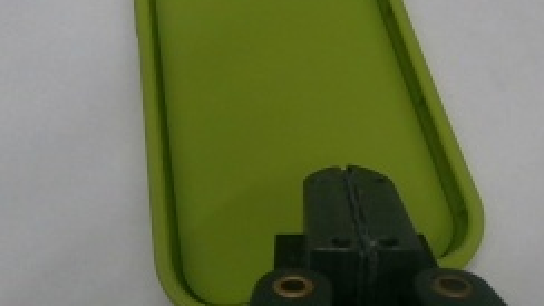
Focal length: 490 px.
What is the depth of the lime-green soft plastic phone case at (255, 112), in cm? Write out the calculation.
Physical size ≈ 7.9 cm
Endpoints: (146, 121), (437, 98)
Size in pixels = sqrt((437 - 146)^2 + (121 - 98)^2) = 292 px
Distance = focal length * physical size / size in pixels = 490 * 7.9 / 292 = 13.3 cm
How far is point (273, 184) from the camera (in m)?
0.126
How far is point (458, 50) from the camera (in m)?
0.144
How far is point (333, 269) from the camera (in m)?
0.071
